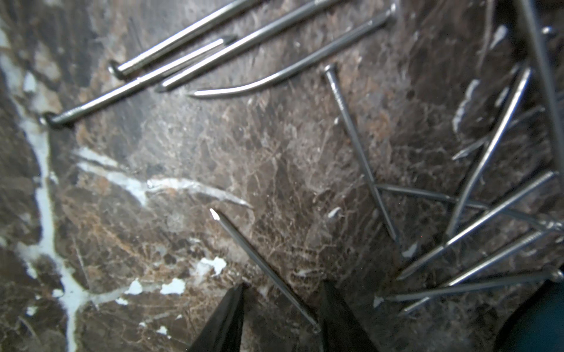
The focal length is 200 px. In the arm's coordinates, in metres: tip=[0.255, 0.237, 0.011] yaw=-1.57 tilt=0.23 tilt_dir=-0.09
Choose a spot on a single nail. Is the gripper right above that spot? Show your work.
Single nail: pixel (265, 268)
Going straight down, the gripper lands at: (280, 292)
Offset right in the picture: about -0.007 m
Offset up in the picture: about 0.013 m
Picture right, in the arm's axes = (cos(yaw), sin(yaw)) = (cos(-1.57), sin(-1.57)) = (0.001, -1.000)
Picture up, in the arm's axes = (-sin(yaw), cos(yaw)) = (1.000, 0.001)
Move = offset right * picture right + offset up * picture up = -0.007 * (0.001, -1.000) + 0.013 * (1.000, 0.001) = (0.013, 0.007) m
New position = tip + move = (0.255, 0.237) + (0.013, 0.007) = (0.268, 0.244) m
Distance to move = sqrt(0.013^2 + 0.007^2) = 0.015 m
Lined up (within 0.02 m)? 0.015 < 0.02, so yes
